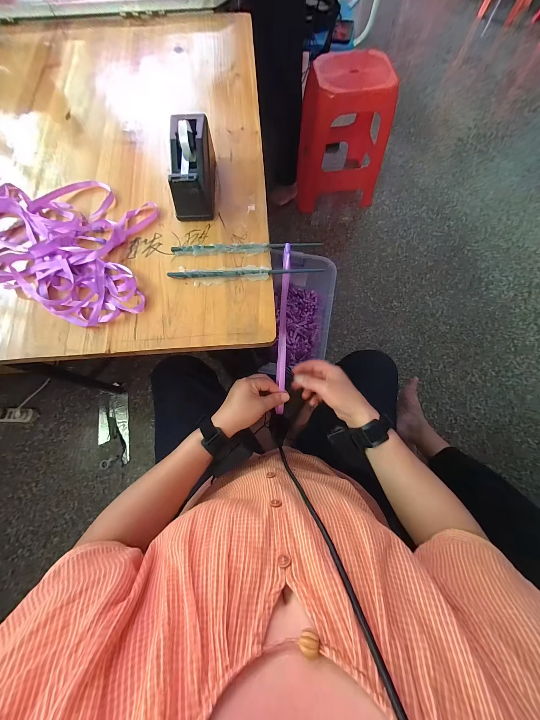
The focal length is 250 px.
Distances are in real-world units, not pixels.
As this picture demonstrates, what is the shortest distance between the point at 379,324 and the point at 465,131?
61.75 inches

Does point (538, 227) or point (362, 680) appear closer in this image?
point (362, 680)

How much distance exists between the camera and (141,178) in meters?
0.446

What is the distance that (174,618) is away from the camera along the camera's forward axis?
7.26 inches

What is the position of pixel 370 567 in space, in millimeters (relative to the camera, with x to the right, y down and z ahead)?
(87, 181, 215)

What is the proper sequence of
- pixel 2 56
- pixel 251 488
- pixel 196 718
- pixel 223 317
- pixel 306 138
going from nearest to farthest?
pixel 196 718
pixel 251 488
pixel 223 317
pixel 2 56
pixel 306 138

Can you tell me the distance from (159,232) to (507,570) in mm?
624

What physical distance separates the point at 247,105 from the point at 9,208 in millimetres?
483

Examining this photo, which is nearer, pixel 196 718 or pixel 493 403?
pixel 196 718

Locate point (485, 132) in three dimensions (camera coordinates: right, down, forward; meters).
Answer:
(1.412, -1.492, 1.618)

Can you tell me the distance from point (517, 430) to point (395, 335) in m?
0.611

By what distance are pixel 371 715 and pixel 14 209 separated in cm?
72.4

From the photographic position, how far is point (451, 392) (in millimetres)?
1059

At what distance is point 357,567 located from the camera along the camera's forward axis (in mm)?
216

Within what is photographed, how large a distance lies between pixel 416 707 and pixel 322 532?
0.113m

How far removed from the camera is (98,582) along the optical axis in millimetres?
222

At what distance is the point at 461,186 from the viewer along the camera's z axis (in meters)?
1.449

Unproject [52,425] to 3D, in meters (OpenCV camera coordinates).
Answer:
(-0.929, 0.280, 1.058)

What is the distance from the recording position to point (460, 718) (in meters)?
0.141

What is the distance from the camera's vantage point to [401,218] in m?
1.366

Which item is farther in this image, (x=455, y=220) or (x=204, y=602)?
(x=455, y=220)

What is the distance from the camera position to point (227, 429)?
0.388 m

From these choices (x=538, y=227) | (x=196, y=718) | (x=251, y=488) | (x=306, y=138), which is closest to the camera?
(x=196, y=718)
